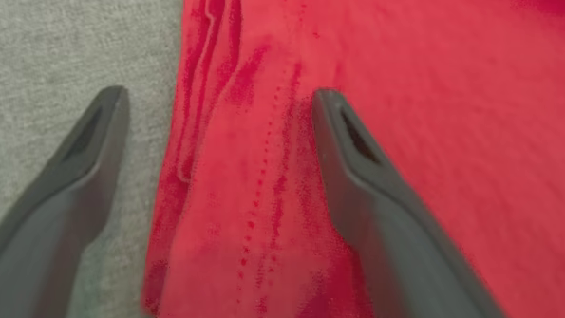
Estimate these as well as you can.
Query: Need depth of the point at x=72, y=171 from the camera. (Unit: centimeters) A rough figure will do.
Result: 8 centimeters
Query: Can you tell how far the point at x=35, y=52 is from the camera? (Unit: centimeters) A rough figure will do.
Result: 11 centimeters
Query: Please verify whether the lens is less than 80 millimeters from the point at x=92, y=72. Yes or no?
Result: no
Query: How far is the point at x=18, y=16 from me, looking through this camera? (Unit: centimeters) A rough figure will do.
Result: 11 centimeters
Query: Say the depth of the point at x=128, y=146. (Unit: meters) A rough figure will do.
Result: 0.11 meters
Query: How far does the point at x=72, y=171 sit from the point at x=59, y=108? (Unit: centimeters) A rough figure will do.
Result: 4 centimeters
